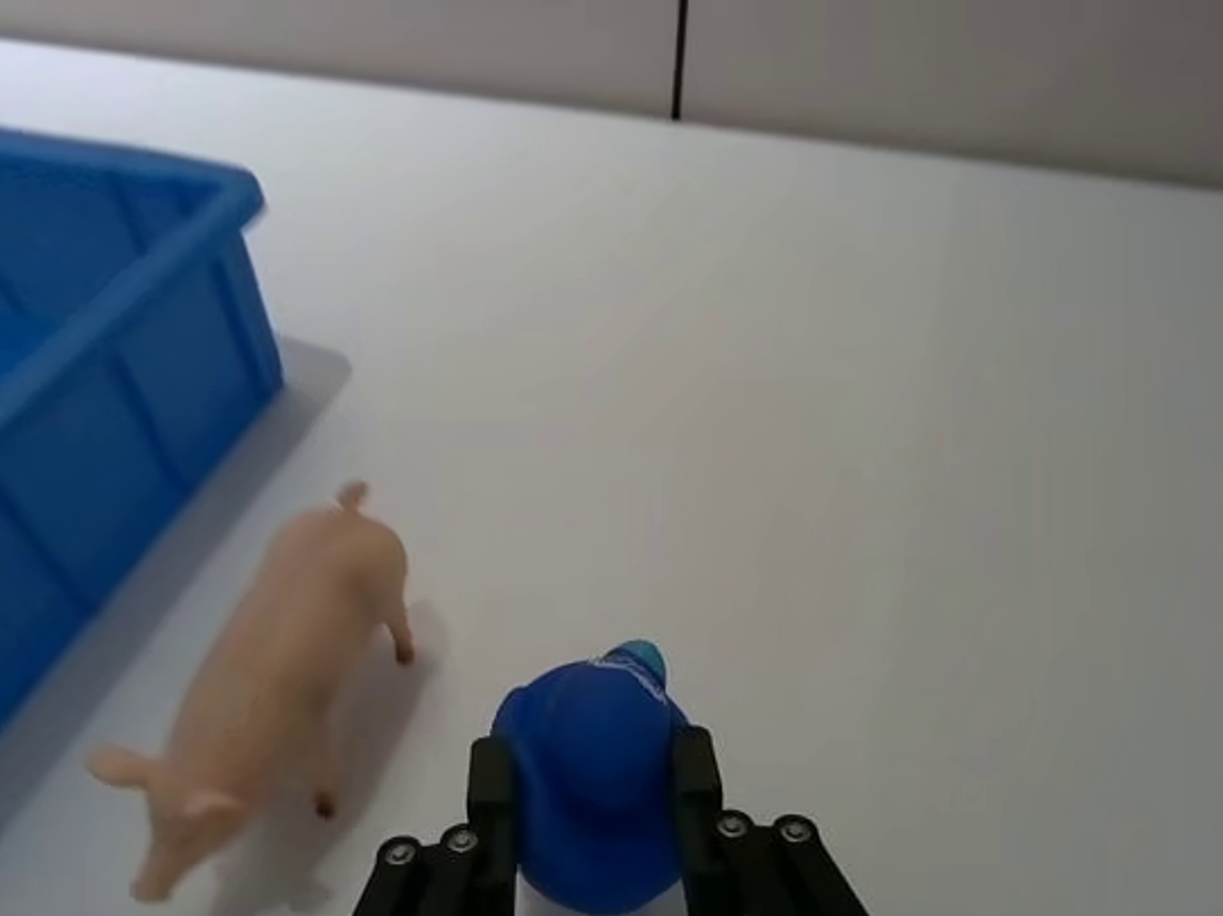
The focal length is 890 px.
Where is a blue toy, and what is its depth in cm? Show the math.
Pixel: (585, 729)
Opposite edges: (577, 664), (628, 909)
Size in pixels = √((628 - 577)² + (909 - 664)²) = 250 px
Physical size ≈ 4.7 cm
Distance from the camera = focal length · physical size / size in pixels = 890 · 4.7 / 250 = 16.7 cm
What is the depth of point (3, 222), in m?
0.30
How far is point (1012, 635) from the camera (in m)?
0.23
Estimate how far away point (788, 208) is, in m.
0.38
